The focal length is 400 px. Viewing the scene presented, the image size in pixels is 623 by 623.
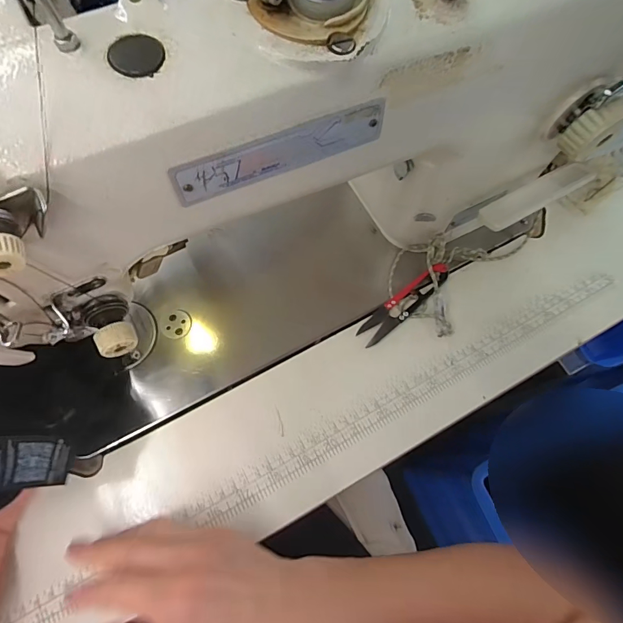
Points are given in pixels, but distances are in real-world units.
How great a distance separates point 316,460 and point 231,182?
0.229 m

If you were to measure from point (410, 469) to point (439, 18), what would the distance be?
906 millimetres

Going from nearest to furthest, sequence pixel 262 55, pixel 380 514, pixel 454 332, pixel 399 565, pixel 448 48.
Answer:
pixel 262 55
pixel 448 48
pixel 399 565
pixel 454 332
pixel 380 514

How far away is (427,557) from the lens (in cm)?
29.6

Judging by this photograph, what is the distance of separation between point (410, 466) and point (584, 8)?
0.878 m

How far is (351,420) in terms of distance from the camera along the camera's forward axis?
1.087 feet

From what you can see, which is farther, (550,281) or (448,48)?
(550,281)

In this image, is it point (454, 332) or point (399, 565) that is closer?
point (399, 565)

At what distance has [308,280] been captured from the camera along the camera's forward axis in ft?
1.734

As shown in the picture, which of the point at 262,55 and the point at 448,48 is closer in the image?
the point at 262,55

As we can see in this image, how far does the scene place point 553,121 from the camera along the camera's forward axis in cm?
27.5

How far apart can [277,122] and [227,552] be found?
24.7cm

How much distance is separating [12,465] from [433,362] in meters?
0.310

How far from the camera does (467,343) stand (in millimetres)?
359

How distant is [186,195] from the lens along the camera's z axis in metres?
0.181

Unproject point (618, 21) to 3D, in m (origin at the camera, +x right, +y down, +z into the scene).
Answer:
(0.179, -0.168, 0.229)

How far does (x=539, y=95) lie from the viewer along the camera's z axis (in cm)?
25.2

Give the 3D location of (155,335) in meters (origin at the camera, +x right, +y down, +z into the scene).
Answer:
(-0.137, 0.021, 0.351)

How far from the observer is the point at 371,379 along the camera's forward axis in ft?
1.131

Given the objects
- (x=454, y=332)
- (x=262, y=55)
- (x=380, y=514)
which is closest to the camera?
(x=262, y=55)

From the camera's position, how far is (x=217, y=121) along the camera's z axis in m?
0.163

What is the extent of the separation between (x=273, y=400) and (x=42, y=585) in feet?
0.684

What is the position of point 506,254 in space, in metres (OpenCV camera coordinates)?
(0.194, -0.056, 0.388)
